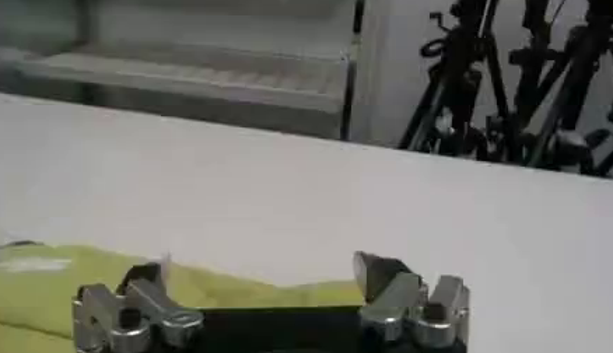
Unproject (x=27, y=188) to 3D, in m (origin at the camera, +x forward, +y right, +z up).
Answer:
(0.446, -0.287, -0.012)

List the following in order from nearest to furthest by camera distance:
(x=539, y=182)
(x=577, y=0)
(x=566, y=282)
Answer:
(x=566, y=282), (x=539, y=182), (x=577, y=0)

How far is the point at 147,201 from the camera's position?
0.45m

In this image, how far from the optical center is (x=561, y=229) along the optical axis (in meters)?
0.47

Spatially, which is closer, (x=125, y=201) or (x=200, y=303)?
(x=200, y=303)

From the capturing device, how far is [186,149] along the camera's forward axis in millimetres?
573

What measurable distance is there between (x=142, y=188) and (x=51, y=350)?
0.22 meters

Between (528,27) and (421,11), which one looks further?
(421,11)

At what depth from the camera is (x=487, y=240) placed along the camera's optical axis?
43.8 centimetres

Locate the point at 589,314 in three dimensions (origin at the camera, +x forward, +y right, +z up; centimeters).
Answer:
(35.6, 20.2, -9.9)

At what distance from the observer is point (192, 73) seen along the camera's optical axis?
1184mm

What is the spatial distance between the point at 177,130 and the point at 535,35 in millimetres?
832

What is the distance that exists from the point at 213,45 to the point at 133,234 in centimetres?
117.5

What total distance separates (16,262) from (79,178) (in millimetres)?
152

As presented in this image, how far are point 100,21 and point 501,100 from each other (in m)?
1.26

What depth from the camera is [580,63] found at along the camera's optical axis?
3.590 ft

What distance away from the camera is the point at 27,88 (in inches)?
50.04

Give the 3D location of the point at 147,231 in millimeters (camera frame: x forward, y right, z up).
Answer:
(398, -141, -49)

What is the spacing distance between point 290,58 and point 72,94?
758 millimetres

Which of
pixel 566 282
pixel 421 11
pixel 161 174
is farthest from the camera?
pixel 421 11

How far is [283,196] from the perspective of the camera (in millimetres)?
480

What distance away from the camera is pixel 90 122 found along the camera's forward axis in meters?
0.64

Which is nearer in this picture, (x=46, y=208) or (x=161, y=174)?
(x=46, y=208)
